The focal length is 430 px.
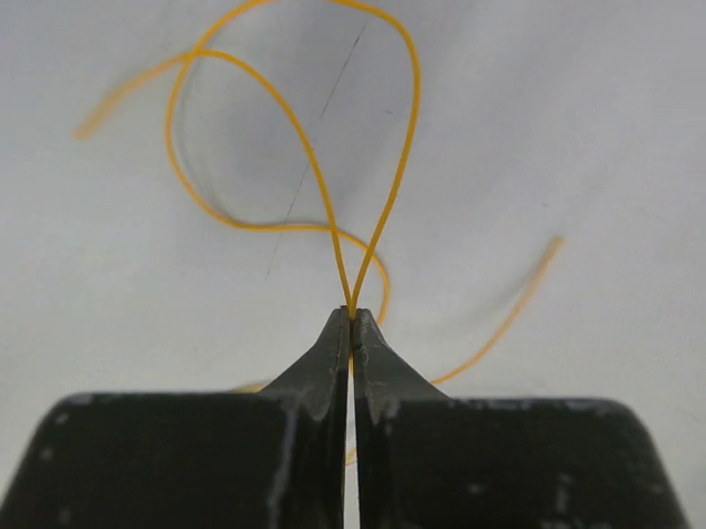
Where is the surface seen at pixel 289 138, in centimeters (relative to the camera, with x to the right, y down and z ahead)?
(-2.7, -5.3, 17.4)

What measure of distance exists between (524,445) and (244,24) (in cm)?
17.1

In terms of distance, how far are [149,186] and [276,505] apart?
170 millimetres

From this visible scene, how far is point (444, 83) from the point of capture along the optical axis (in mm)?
174

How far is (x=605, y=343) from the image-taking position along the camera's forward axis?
0.776ft

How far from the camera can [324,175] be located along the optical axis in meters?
0.18

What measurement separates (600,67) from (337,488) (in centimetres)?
19.6

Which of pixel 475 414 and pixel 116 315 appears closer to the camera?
pixel 475 414

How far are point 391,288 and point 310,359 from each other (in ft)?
0.37

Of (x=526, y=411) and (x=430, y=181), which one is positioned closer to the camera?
(x=526, y=411)

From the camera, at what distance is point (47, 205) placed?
172mm

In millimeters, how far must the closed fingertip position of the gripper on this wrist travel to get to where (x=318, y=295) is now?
56

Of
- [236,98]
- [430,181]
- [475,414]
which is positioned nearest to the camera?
[475,414]

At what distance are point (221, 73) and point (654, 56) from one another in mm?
179

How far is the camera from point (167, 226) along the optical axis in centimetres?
18.1

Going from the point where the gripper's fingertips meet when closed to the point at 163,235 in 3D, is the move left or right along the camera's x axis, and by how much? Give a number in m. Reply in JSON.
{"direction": "left", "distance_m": 0.080}

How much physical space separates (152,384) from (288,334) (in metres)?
0.07

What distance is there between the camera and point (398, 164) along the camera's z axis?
184mm

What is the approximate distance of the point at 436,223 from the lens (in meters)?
0.20

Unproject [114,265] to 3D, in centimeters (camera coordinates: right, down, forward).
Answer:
(-10.5, -0.1, 18.5)

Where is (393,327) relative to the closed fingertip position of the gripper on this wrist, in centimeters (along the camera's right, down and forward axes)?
(2.0, 1.2, 6.5)

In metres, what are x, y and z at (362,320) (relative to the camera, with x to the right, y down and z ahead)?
(0.002, 0.016, 0.131)

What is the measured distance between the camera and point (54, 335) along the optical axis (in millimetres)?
194

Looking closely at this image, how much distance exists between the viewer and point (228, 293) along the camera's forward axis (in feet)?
0.65

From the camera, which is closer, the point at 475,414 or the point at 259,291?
the point at 475,414

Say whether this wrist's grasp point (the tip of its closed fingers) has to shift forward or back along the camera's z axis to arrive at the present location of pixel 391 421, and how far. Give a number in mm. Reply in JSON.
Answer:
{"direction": "back", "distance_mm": 114}

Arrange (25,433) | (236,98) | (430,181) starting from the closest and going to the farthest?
(236,98) → (430,181) → (25,433)
